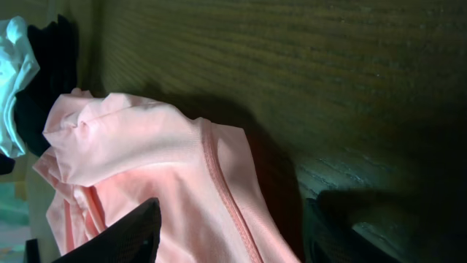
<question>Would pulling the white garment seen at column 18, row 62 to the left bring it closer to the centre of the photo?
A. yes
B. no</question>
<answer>B</answer>
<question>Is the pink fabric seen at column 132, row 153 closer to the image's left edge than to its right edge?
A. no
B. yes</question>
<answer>B</answer>
